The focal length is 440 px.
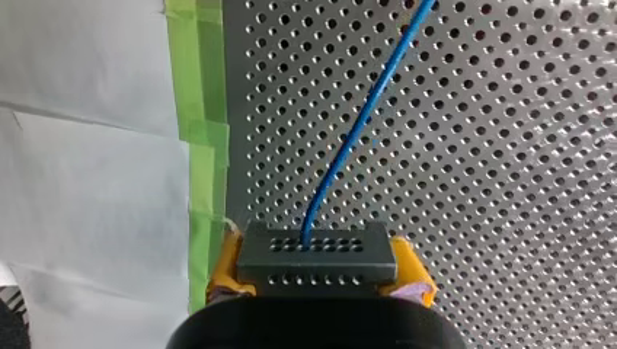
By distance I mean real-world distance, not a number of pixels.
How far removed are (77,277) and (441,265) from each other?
18.24 inches

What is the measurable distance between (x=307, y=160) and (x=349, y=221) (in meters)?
0.080

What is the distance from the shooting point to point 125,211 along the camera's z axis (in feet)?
1.653

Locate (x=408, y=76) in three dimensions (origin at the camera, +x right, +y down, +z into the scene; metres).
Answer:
(0.084, -0.095, 0.378)

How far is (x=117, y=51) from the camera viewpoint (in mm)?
409

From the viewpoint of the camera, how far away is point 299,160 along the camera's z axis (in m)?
0.432

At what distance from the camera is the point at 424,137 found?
0.402 m

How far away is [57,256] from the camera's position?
574 millimetres

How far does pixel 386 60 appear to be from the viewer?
37.4 centimetres

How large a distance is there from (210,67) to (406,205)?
0.755 feet

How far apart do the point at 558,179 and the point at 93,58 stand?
0.447m

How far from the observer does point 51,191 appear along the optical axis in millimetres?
511

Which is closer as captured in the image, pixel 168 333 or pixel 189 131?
pixel 189 131

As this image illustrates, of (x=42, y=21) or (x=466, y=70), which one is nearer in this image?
(x=466, y=70)

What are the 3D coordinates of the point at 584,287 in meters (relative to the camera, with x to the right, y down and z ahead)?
(0.280, 0.103, 0.450)

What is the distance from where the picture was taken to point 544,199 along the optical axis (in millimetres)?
412

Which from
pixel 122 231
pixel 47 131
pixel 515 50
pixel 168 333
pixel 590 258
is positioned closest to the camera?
pixel 515 50
